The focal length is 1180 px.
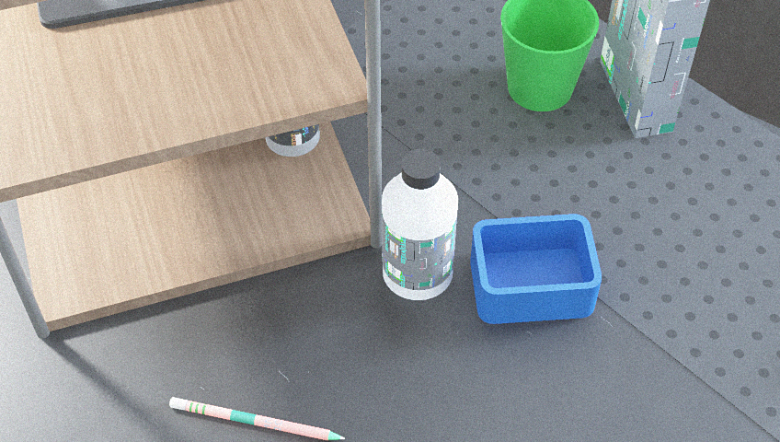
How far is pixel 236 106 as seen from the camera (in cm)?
88.5

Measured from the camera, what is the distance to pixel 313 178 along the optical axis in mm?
1064

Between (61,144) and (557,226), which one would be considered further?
(557,226)

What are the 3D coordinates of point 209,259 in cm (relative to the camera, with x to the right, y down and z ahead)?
(-15.4, 3.3, 100.9)

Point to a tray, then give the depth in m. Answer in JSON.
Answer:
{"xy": [534, 263], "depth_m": 1.018}

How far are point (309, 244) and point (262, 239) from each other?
0.041 metres

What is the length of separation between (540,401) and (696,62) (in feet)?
2.213

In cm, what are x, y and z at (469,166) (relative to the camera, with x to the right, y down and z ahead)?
(7.3, -5.0, 108.9)

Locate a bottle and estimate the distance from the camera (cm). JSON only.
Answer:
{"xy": [418, 227], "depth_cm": 92.2}

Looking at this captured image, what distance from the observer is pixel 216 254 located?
1012mm

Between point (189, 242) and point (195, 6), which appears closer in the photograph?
point (195, 6)

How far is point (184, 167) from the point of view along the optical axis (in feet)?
3.516

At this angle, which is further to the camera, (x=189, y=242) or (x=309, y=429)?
(x=189, y=242)

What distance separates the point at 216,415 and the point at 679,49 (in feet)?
1.636

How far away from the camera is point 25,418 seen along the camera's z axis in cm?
93.3

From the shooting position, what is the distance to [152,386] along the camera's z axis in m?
0.950

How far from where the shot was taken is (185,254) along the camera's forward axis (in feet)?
3.321

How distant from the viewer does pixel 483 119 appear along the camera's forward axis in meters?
1.125

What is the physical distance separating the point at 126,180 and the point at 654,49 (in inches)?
18.89
